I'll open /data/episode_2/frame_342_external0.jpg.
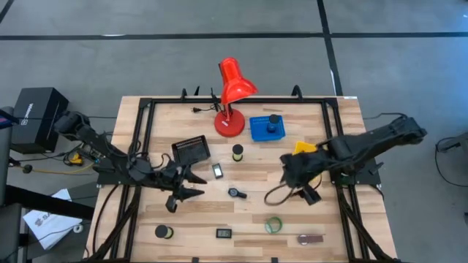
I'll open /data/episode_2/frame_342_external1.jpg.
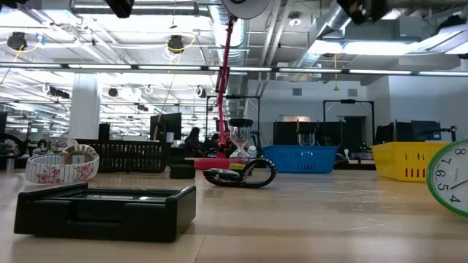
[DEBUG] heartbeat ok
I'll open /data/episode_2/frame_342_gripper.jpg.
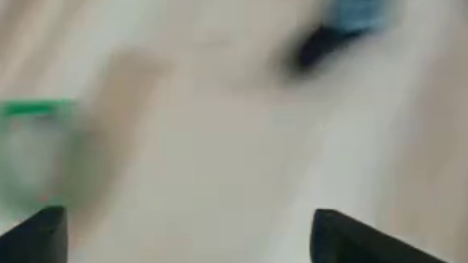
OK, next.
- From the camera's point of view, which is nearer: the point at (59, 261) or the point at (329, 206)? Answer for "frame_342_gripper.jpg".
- the point at (59, 261)
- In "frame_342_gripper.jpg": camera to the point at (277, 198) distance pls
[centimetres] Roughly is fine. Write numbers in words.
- thirty-one centimetres
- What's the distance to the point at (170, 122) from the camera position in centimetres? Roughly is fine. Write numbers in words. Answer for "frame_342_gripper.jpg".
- thirty-two centimetres
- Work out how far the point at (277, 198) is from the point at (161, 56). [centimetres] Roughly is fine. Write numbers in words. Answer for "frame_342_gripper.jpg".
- eleven centimetres
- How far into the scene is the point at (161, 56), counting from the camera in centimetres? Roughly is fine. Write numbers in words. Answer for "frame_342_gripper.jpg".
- thirty-three centimetres
